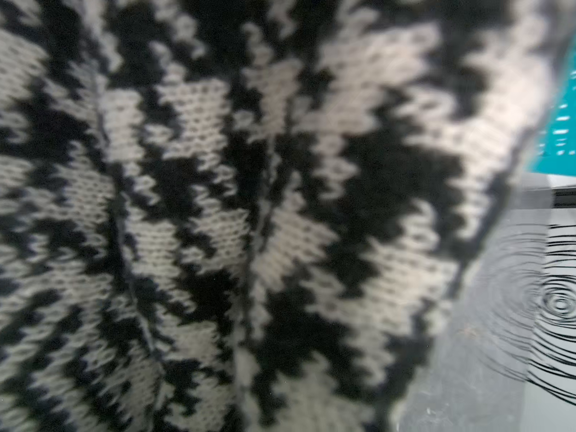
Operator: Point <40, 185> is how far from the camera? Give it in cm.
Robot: 6.4 cm
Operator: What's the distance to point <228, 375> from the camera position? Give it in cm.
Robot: 6.7 cm
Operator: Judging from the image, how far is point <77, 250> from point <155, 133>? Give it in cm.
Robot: 4.2 cm
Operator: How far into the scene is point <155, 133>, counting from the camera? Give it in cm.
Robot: 5.9 cm
